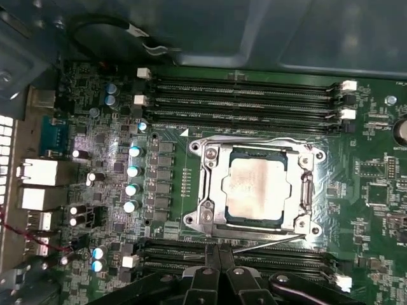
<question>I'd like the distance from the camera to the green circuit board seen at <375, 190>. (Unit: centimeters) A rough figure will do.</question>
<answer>19</answer>
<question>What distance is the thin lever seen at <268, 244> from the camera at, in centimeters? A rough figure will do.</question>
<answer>19</answer>
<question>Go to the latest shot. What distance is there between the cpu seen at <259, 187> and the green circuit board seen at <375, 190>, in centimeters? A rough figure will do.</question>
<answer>9</answer>
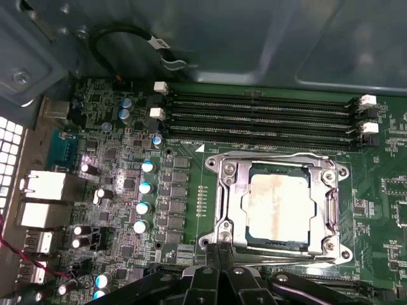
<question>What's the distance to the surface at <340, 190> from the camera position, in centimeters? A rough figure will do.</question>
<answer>18</answer>
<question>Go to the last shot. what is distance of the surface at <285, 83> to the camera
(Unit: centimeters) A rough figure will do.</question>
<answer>19</answer>
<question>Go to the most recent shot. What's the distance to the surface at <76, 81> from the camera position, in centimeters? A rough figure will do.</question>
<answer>20</answer>
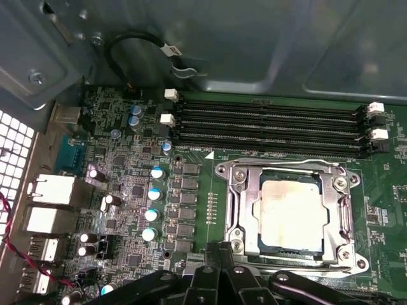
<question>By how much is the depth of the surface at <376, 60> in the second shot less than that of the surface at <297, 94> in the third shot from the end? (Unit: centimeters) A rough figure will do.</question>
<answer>3</answer>
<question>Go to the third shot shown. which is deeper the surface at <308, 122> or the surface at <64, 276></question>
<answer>surface at <308, 122></answer>
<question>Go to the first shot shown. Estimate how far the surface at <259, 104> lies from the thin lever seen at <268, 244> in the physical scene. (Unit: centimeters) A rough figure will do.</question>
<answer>11</answer>
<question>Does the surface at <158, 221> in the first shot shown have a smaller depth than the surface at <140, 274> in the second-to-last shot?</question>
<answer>no</answer>
